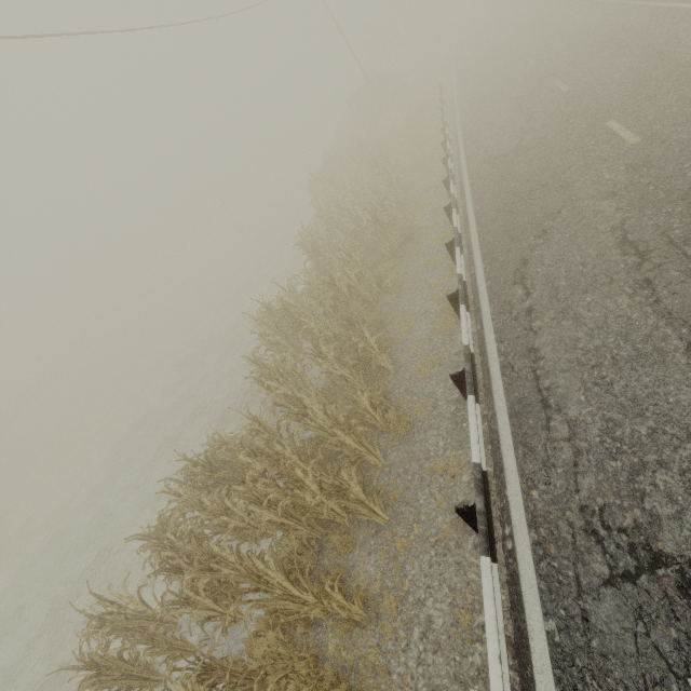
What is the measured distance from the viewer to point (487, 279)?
757cm

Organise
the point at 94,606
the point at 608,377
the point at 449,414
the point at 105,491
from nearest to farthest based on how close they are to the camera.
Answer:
the point at 608,377 < the point at 449,414 < the point at 94,606 < the point at 105,491

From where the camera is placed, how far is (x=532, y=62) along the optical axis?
16.0 metres

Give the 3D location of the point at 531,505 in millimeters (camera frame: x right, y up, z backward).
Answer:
(2255, -1941, -4184)

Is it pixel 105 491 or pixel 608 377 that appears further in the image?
pixel 105 491

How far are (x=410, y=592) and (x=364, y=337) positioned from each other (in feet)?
14.0

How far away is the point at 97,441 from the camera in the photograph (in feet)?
63.1

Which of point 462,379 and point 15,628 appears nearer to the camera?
point 462,379

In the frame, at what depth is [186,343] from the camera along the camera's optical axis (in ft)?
71.3

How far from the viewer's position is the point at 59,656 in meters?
8.48

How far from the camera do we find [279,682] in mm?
4676

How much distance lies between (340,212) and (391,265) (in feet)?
16.9

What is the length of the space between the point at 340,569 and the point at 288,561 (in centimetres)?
91

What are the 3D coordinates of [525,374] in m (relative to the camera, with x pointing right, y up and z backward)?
(2.82, -0.45, -5.42)

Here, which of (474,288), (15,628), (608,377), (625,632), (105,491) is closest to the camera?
(625,632)

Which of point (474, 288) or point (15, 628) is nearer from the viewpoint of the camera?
point (474, 288)

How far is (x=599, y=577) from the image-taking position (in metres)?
3.41

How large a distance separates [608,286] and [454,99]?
20.8 metres

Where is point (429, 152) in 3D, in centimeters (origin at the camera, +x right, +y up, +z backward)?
(408, 939, -1683)

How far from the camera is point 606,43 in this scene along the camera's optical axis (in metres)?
12.4

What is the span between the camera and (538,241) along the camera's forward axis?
7316mm
